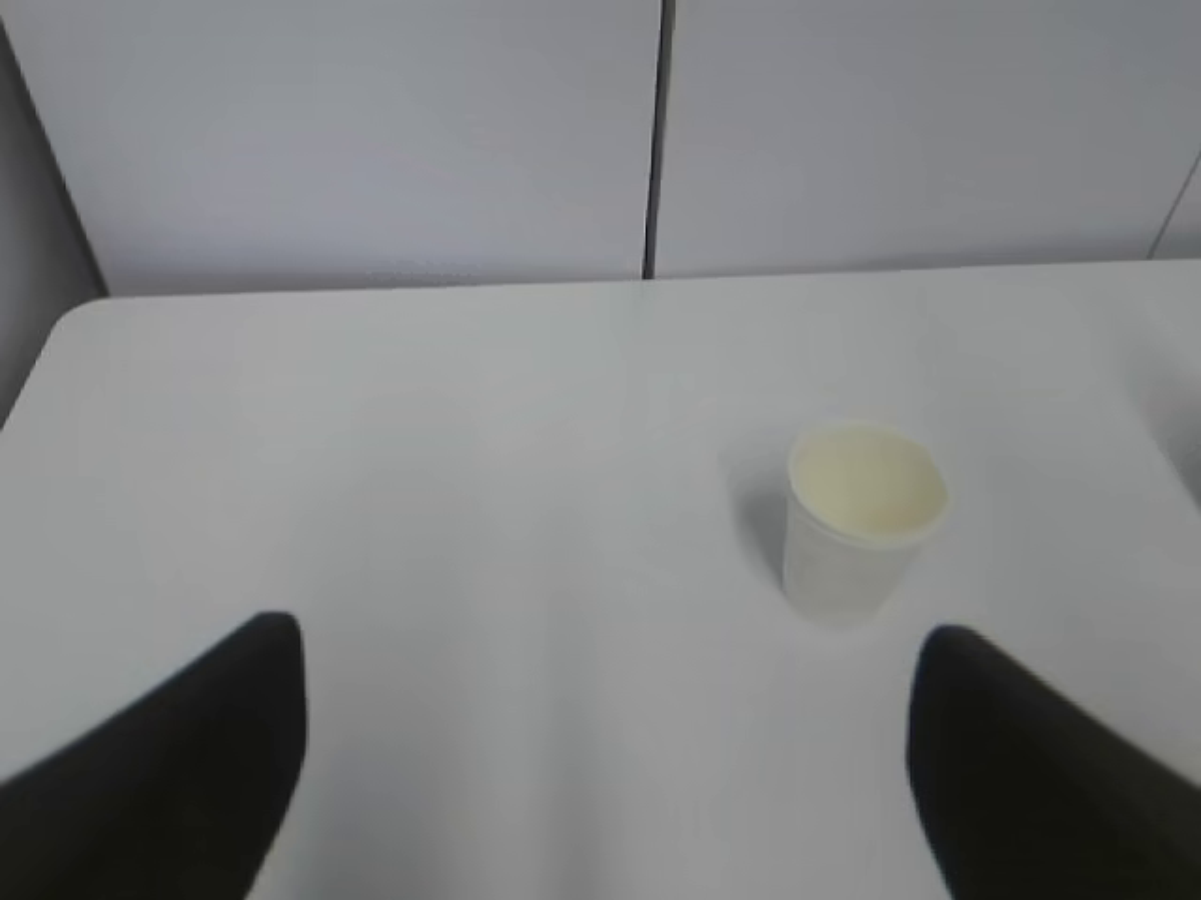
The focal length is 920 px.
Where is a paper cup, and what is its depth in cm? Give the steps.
Location: (869, 497)
Edges: (861, 618), (871, 424)
Size in the image = sqrt((871 - 861)^2 + (618 - 424)^2) = 194 px
True size ≈ 9.6 cm
Depth = focal length * true size / size in the image = 920 * 9.6 / 194 = 45.5 cm
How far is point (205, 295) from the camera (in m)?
0.665
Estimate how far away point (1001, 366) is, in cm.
60.6
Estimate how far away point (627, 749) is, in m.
0.414
